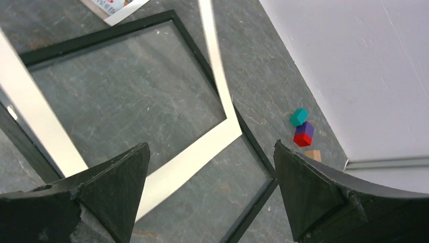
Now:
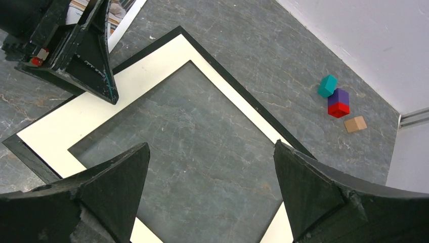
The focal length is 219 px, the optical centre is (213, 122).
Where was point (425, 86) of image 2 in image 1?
[371, 140]
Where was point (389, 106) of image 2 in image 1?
[341, 150]
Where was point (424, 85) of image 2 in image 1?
[370, 139]
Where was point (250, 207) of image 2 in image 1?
[207, 203]
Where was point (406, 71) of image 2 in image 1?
[361, 124]
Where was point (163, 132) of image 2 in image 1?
[147, 112]
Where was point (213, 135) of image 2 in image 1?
[192, 129]
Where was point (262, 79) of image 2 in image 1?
[247, 93]
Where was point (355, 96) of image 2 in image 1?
[318, 133]
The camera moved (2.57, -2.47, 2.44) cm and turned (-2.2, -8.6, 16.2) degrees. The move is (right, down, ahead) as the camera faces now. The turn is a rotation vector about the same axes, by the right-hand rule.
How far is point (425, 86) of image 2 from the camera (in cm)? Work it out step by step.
Same point in image 1: (371, 140)
Lens distortion: small
Corrected for the turn = (371, 140) rotated by (2.2, 8.6, -16.2) degrees = (425, 78)
Parallax in y = 78 - 86 = -8 px, too small to triangulate
Estimated depth ≈ 55.4 cm
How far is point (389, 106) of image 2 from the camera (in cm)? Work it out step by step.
Same point in image 1: (341, 150)
Lens distortion: small
Corrected for the turn = (341, 150) rotated by (2.2, 8.6, -16.2) degrees = (391, 98)
Parallax in y = 98 - 106 = -8 px, too small to triangulate
Estimated depth ≈ 60.5 cm
